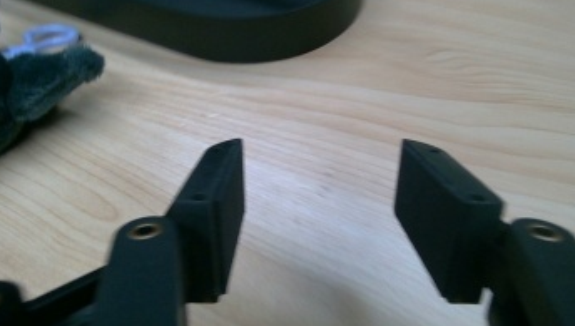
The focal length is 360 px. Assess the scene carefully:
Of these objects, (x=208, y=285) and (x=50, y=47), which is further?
(x=50, y=47)

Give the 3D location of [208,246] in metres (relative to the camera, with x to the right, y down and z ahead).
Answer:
(-0.016, 0.017, 0.074)

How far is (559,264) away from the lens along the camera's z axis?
5.9 cm

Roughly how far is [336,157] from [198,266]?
10.0 centimetres

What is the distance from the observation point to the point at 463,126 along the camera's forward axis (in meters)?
0.172

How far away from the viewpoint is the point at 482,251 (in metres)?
0.074

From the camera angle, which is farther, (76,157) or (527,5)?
(527,5)

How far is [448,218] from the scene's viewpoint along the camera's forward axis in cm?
7.7

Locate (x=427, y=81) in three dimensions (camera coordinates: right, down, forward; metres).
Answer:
(0.074, -0.043, 0.189)

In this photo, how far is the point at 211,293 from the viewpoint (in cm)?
7.7

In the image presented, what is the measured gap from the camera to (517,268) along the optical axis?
0.210 feet

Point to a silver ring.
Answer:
[42, 35]

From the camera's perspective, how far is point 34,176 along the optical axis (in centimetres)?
16.1

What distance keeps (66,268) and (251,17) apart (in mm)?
134

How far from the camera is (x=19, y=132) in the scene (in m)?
0.163

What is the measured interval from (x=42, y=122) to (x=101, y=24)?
73 mm

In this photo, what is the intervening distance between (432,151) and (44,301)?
3.52 inches

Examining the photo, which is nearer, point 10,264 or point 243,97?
point 10,264
